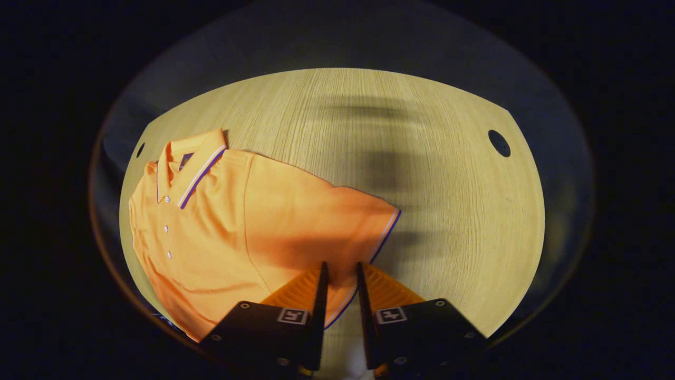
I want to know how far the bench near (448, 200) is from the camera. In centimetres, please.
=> 14.8
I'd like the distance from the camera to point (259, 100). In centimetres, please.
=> 18.9
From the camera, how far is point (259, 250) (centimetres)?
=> 13.8
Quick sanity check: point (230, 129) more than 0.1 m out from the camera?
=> yep
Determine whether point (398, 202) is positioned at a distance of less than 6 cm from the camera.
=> nope
